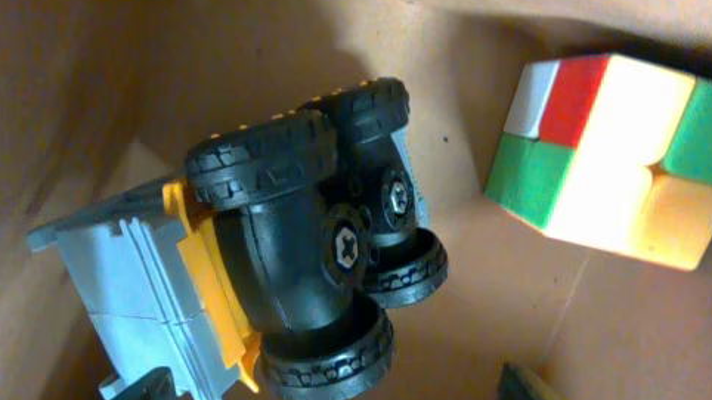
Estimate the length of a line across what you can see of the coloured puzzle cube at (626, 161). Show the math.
Actual span: about 5.0 cm
Endpoints: (599, 249), (657, 66)
Span in the image = sqrt((657 - 599)^2 + (249 - 66)^2) = 192 px
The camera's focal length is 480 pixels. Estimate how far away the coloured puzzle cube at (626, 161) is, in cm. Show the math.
Depth = focal length * actual span / span in the image = 480 * 5.0 / 192 = 12.5 cm
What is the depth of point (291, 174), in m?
0.095
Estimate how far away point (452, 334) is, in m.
0.199
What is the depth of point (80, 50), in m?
0.120
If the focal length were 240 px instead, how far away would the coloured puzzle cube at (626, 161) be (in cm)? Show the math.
Depth = focal length * actual span / span in the image = 240 * 5.0 / 192 = 6.2 cm
